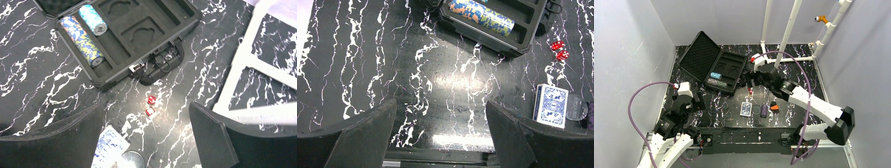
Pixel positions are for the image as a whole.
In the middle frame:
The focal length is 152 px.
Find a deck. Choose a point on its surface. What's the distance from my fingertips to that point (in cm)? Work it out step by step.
Where the fingertips would meet: pixel (440, 103), depth ≈ 14.9 cm
Deck: pixel (551, 105), depth ≈ 34.4 cm
Ahead = object depth - fingertip depth = 34.4 - 14.9 = 19.5 cm
Right of the fingertips ≈ 25.3 cm
Down from the fingertips ≈ 2.8 cm
Distance = √(ahead² + right² + down²) = √(19.5² + 25.3² + 2.8²) = 32.1 cm
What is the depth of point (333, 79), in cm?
32.0
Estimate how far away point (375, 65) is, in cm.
33.3
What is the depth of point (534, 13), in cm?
33.1
